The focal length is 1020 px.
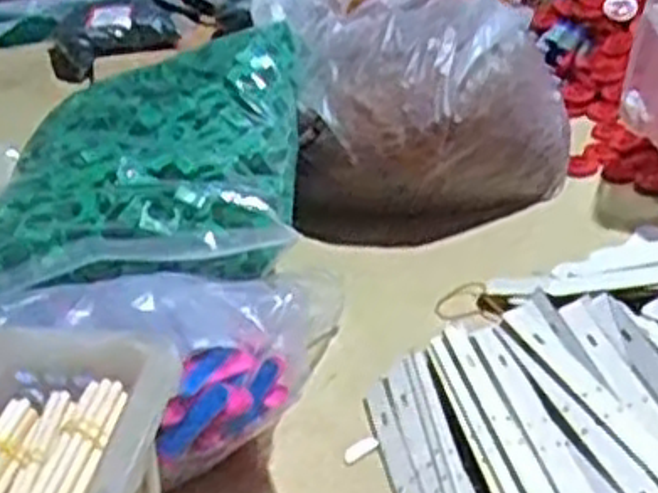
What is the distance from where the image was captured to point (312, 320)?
2.284ft

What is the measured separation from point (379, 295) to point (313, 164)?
140mm

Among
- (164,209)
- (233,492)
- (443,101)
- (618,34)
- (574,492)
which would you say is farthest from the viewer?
(618,34)

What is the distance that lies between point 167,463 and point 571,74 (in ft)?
2.098

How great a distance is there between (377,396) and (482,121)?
254mm

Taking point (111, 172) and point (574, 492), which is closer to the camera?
point (574, 492)

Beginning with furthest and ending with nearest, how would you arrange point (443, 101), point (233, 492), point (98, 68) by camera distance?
1. point (98, 68)
2. point (443, 101)
3. point (233, 492)

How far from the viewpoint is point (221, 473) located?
59.7 cm

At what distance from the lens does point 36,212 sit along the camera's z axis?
2.240ft

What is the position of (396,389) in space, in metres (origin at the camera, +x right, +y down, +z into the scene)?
(0.041, 0.088, 0.625)

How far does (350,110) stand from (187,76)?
0.449 feet

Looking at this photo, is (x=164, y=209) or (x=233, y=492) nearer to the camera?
(x=233, y=492)

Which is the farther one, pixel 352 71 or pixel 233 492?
pixel 352 71

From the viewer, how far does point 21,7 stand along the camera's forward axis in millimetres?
1375

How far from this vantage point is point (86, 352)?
17.54 inches

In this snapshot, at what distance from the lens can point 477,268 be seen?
2.648ft

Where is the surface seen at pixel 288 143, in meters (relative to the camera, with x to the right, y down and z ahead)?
(-0.030, -0.076, 0.760)

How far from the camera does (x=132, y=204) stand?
2.172 feet

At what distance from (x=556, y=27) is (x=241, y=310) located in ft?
2.089

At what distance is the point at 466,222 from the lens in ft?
2.743

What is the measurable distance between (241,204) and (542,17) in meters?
0.571

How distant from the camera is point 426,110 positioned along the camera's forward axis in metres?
0.777

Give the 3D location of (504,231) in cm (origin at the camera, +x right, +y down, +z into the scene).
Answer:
(14.4, -1.2, 84.3)
